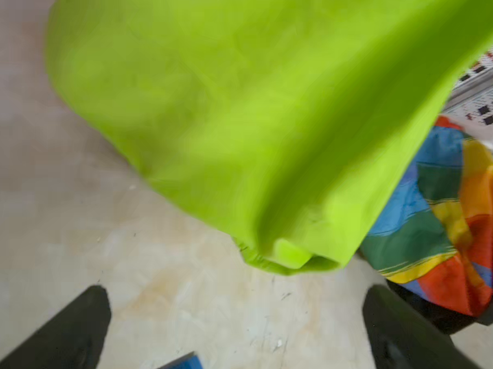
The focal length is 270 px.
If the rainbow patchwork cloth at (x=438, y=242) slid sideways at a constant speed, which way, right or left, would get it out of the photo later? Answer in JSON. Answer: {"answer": "left"}
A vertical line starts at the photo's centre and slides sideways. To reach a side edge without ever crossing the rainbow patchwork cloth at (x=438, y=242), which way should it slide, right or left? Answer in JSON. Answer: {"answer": "left"}
